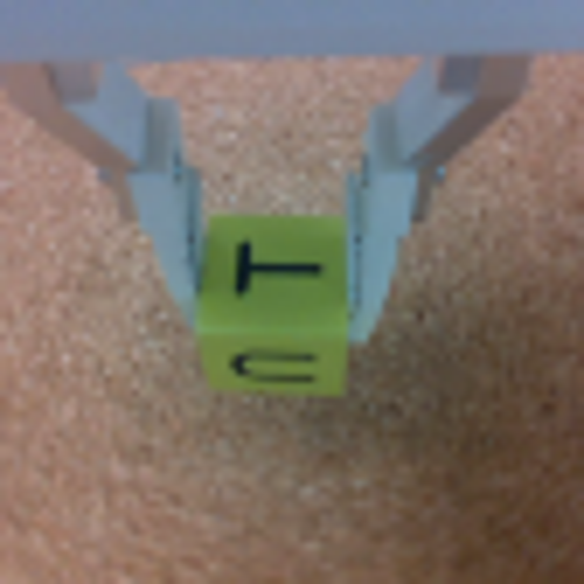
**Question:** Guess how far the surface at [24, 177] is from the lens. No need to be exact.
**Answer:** Approx. 0.31 metres.

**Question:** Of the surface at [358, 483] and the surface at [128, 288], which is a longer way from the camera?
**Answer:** The surface at [128, 288].

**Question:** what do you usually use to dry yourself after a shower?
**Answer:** a towel

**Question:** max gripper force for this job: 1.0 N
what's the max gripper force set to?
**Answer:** 1.0 N

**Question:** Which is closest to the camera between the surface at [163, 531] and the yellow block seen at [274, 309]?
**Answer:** The yellow block seen at [274, 309].

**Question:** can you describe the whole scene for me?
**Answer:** two pale grey gripper fingers reach in from the top and pinch a lime-coloured cube marked with a t and a u shape. behind it is a blurry, speckled tan-brown surface with nothing else on it. a pale bluish-grey part of the gripper runs across the top edge.

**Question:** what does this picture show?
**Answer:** a robot gripper holding a yellow-green block with black letters on it, above a speckled brown surface.

